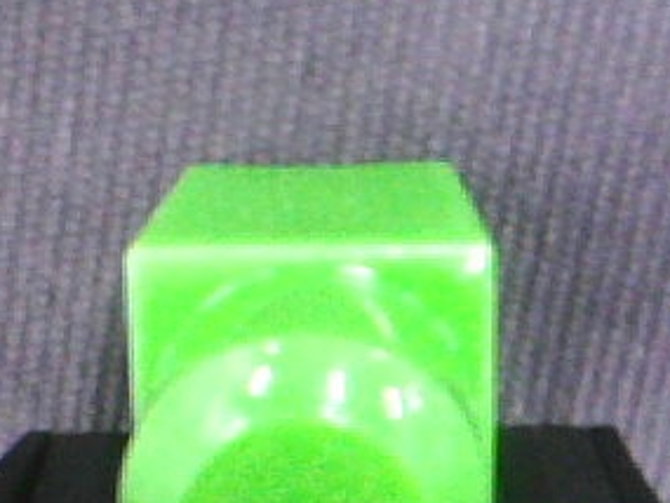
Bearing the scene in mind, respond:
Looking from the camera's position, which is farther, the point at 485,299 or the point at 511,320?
the point at 511,320

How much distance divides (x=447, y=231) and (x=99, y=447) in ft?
0.12

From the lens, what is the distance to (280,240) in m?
0.09

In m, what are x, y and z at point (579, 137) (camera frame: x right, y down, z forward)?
(0.030, -0.014, 0.143)

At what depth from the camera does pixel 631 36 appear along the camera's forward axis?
0.450ft

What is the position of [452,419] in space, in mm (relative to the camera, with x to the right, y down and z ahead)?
(9, 13, 88)

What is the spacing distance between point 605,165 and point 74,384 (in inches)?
2.85

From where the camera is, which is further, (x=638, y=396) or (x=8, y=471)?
(x=638, y=396)

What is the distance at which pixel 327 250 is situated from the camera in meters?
0.09

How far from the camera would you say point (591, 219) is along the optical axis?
0.14m

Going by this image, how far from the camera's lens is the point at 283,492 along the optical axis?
0.284 ft

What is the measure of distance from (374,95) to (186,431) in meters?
0.07

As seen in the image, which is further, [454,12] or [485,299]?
[454,12]

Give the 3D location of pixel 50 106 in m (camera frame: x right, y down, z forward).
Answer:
(-0.035, -0.018, 0.141)

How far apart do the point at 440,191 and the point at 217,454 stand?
37mm

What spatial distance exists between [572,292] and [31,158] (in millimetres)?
70

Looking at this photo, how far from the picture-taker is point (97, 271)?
5.72 inches

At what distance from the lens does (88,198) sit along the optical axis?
0.471 feet

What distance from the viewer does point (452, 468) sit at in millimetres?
88

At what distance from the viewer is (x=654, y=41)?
0.14 meters
